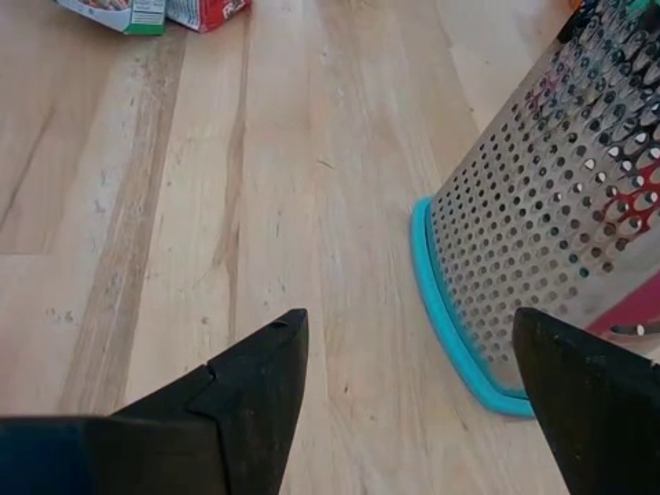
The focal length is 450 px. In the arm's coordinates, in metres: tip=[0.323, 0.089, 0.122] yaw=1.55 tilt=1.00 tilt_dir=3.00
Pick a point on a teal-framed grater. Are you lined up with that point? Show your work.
Teal-framed grater: pixel (613, 213)
Going straight down, the gripper lands at: (339, 445)
Gap right in the picture ≈ 0.081 m
Gap up in the picture ≈ 0.056 m
Picture right, in the arm's axes = (cos(yaw), sin(yaw)) = (cos(1.55), sin(1.55)) = (0.021, 1.000)
Picture up, in the arm's axes = (-sin(yaw), cos(yaw)) = (-1.000, 0.021)
Move = gap right × picture right + gap up × picture up = 0.081 × (0.021, 1.000) + 0.056 × (-1.000, 0.021) = (-0.054, 0.082) m
Goal = tip + move = (0.323, 0.089) + (-0.054, 0.082) = (0.269, 0.171) m
Length of the move = √((-0.054)² + 0.082²) = 0.098 m
Lined up (within 0.02 m)? 0.098 ≥ 0.02, so no
